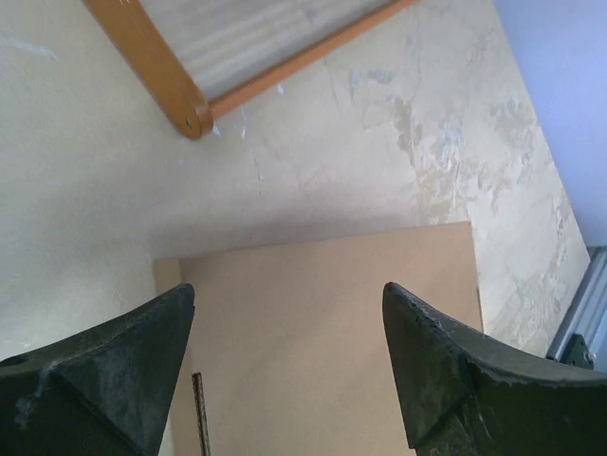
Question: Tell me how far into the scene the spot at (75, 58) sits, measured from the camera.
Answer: 22.7 cm.

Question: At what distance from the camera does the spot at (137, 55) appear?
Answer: 22.9 cm.

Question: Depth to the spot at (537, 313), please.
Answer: 51.4 cm.

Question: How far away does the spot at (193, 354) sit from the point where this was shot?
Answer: 19.1 cm.

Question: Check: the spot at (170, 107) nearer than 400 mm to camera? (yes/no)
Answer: Yes.

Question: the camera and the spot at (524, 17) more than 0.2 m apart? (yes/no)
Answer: Yes.

